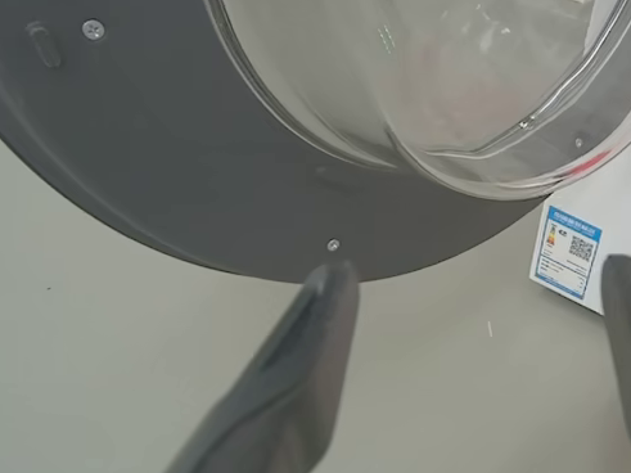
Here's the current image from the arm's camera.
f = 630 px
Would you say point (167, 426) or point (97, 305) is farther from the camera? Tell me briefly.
I think point (97, 305).
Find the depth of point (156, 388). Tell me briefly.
Around 24.6 inches.
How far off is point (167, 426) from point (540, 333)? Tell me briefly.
The distance is about 14.8 inches.
